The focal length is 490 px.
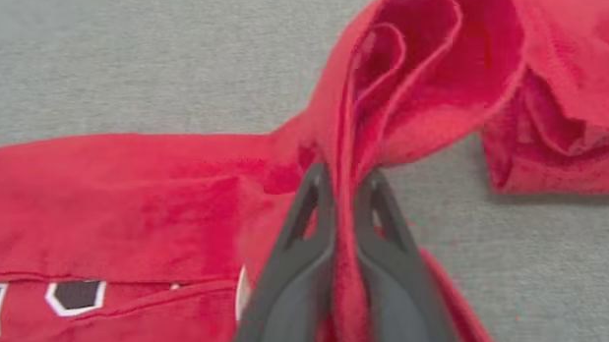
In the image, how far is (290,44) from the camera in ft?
0.850

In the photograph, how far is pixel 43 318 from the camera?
0.197 m

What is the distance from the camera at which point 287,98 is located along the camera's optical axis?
0.239m

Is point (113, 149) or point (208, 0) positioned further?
point (208, 0)

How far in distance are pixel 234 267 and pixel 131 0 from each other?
0.654 ft

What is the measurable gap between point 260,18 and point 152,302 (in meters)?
0.164

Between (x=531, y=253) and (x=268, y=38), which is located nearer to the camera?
(x=531, y=253)

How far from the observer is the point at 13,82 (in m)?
0.277

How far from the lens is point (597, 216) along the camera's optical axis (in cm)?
19.0

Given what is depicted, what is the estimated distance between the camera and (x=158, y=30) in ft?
0.923

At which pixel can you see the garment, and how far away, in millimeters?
[91, 207], 206 millimeters

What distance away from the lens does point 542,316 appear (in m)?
0.177

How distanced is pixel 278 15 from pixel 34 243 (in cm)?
16.8

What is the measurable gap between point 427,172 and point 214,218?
9.2 centimetres

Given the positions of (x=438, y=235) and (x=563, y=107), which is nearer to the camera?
(x=563, y=107)

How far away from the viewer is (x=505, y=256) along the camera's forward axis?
188 millimetres

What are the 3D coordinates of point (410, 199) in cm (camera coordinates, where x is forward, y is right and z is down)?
(20.4, 4.5, 1.2)

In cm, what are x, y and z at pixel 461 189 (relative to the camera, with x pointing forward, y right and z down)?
(20.3, 6.6, 0.8)
